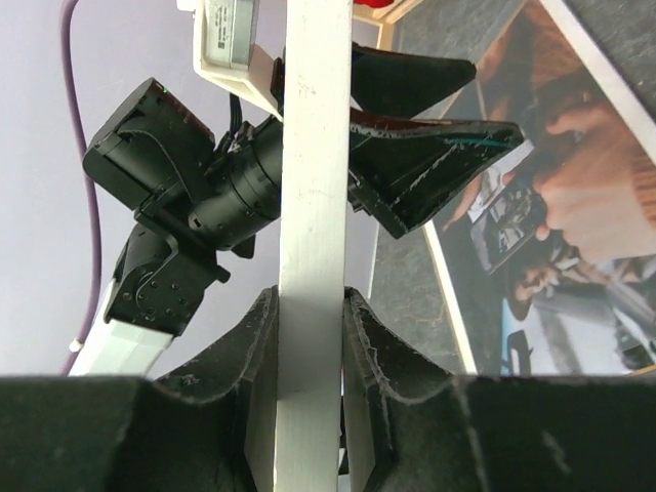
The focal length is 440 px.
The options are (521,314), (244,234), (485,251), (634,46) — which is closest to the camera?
(244,234)

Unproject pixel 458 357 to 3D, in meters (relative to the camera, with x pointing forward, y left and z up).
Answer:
(0.554, -0.162, -0.138)

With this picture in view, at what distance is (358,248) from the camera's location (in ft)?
2.83

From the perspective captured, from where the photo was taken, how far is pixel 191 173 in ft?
0.90

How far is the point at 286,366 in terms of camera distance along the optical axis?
13.5 cm

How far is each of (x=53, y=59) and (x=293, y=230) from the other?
714 millimetres

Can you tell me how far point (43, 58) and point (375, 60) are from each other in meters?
0.60

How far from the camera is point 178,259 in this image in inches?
11.51

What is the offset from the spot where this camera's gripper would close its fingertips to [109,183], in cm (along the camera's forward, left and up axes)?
(12.3, 13.1, 5.6)

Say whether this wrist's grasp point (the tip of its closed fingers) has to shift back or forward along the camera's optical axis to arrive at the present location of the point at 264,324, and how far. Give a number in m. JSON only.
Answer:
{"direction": "back", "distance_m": 0.042}

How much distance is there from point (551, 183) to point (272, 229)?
1.573ft

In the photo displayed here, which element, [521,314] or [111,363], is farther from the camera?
[521,314]

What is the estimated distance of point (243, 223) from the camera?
0.30m

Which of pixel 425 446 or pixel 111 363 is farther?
pixel 111 363

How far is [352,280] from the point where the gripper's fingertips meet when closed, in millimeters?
728

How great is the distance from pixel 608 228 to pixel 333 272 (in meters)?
0.35

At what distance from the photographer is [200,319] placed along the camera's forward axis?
0.77 meters

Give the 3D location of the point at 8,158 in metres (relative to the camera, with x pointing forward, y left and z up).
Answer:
(0.648, 0.479, 0.132)

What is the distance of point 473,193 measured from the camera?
55.9cm

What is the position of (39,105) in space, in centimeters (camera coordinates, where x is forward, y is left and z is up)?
(65.3, 43.6, 21.3)

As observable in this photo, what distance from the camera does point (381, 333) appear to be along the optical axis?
0.333ft

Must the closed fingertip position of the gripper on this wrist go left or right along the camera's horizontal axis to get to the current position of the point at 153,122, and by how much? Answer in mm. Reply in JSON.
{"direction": "left", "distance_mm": 96}

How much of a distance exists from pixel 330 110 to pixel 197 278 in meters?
0.20

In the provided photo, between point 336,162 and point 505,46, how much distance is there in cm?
49.0

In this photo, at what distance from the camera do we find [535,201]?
1.521 feet

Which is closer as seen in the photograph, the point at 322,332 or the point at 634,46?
the point at 322,332

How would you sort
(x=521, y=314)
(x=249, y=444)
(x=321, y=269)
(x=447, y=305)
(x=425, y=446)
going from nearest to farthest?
(x=425, y=446), (x=249, y=444), (x=321, y=269), (x=521, y=314), (x=447, y=305)
